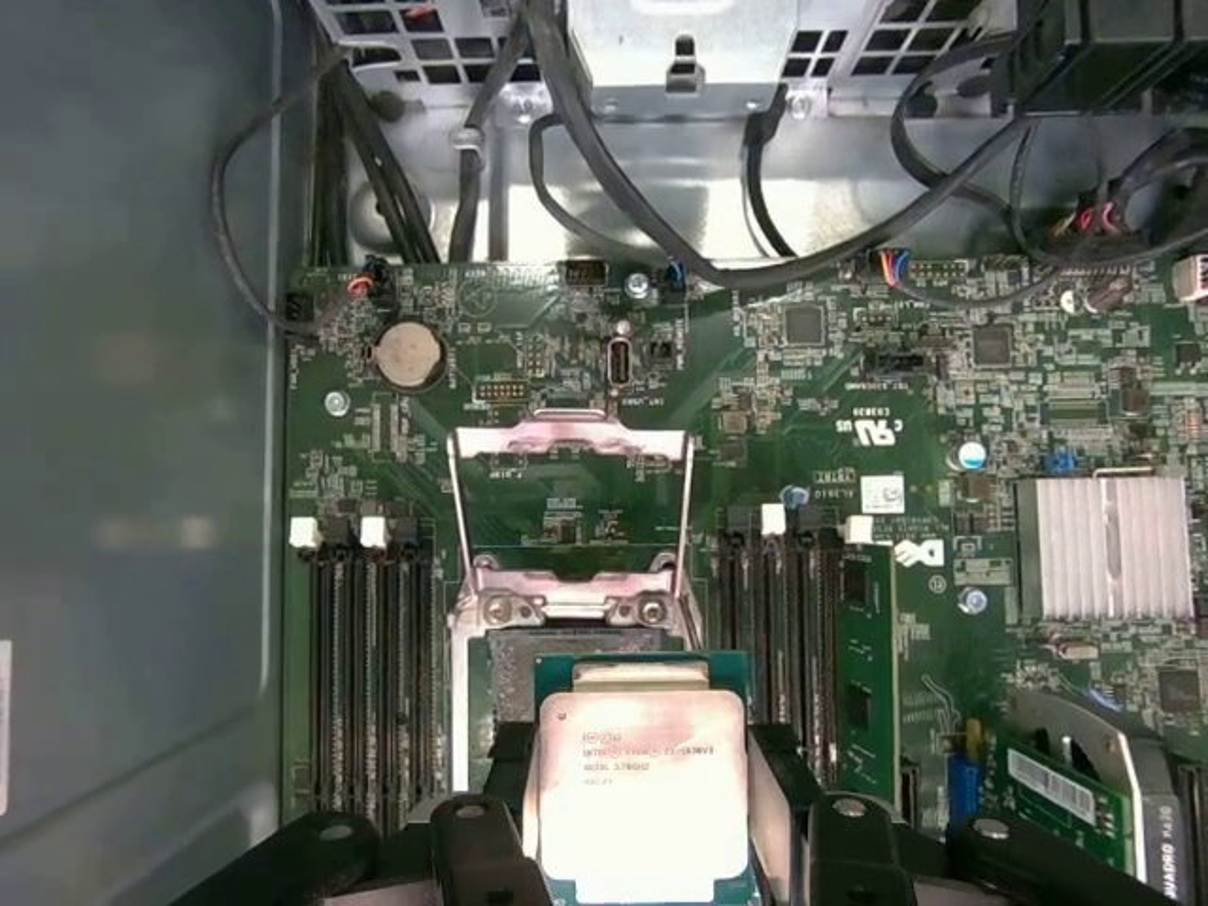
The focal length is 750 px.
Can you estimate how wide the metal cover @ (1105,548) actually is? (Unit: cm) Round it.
5cm
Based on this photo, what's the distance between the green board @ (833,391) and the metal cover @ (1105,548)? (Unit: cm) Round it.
9cm
